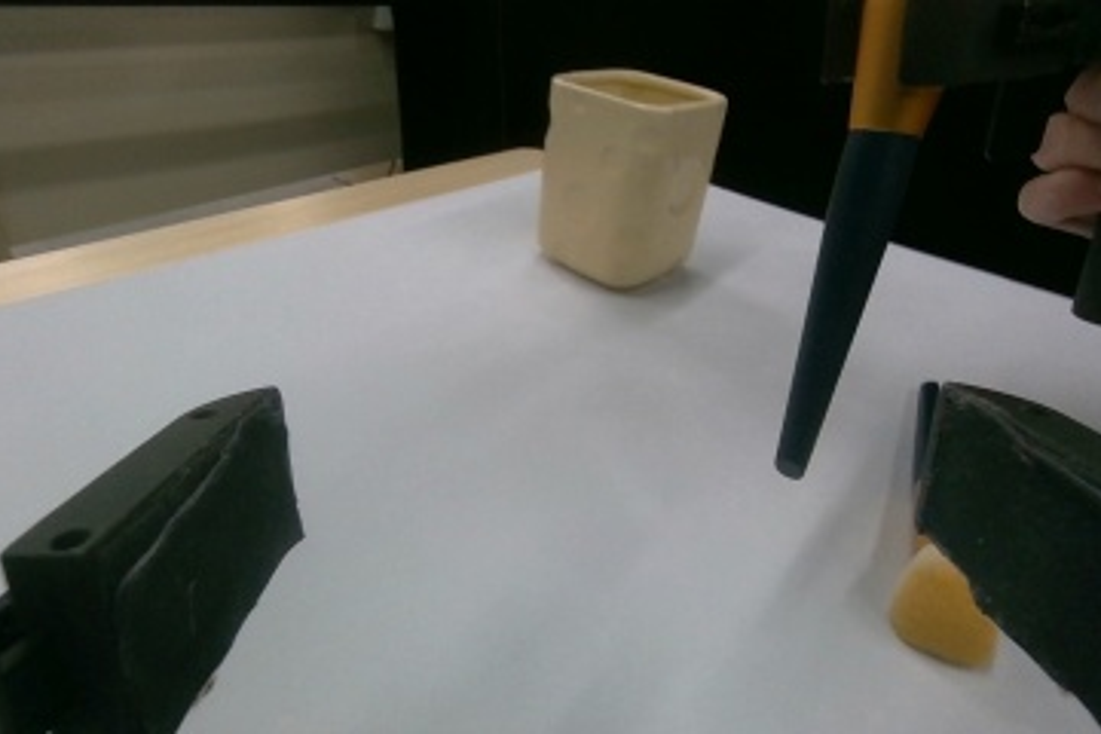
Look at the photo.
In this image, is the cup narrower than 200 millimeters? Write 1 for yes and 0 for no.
1
